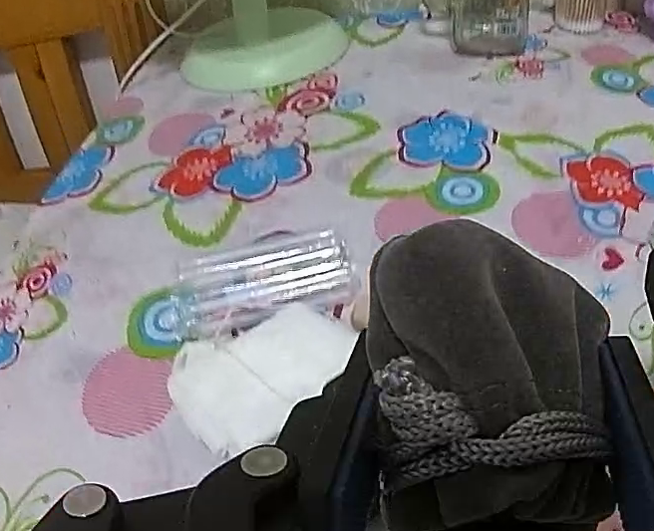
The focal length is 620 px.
How far off is the grey pouch at [485, 341] from whoever took this picture?
(a) 0.173 metres (b) 0.054 metres (c) 0.310 metres (d) 0.097 metres
d
Could you estimate how far the point at [499, 459] is from the camera?
(a) 0.296 metres (b) 0.160 metres (c) 0.087 metres (d) 0.047 metres
c
I need to know if the point at [127, 428] is closer than 0.64 metres to the camera.
(a) No (b) Yes
b
Relative to the camera, is the point at [619, 66] farther off than the point at [84, 208]?
(a) Yes (b) No
a
Is the point at [178, 440] less than 0.4 metres away from where the picture was taken?
(a) No (b) Yes
b
